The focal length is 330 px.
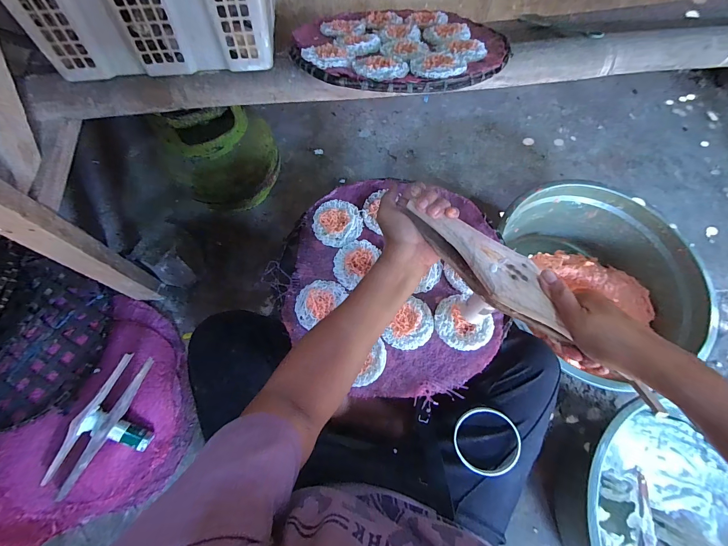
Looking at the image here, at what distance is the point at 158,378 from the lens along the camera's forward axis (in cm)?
67.5

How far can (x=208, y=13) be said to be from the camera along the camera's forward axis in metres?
0.455

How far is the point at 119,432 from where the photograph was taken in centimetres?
62.8

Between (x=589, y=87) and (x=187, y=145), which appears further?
(x=589, y=87)

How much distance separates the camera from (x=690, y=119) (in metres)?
1.050

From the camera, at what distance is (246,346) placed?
1.674 ft

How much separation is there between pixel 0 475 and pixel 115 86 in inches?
28.64

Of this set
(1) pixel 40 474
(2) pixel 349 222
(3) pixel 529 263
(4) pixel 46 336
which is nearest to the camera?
(3) pixel 529 263

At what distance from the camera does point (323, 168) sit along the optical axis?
3.074ft

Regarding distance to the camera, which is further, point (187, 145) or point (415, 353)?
point (187, 145)

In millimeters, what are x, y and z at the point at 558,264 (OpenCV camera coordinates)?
(439, -19, 745)

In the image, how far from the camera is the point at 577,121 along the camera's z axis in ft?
3.382

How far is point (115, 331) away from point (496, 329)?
29.39 inches

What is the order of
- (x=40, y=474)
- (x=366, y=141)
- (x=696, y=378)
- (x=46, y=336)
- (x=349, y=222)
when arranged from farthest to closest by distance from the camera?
1. (x=366, y=141)
2. (x=46, y=336)
3. (x=40, y=474)
4. (x=349, y=222)
5. (x=696, y=378)

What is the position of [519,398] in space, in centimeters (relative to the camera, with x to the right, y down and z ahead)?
(22.6, 18.2, 47.8)

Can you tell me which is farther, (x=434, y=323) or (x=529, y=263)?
(x=434, y=323)

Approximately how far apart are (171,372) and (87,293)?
282 millimetres

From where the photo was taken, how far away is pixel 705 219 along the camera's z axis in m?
0.886

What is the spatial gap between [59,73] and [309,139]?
585mm

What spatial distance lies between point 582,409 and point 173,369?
0.876 m

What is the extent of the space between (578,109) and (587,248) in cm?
53.3

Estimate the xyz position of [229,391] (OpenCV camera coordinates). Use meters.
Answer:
(-0.202, 0.178, 0.495)

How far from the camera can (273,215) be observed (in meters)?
0.867
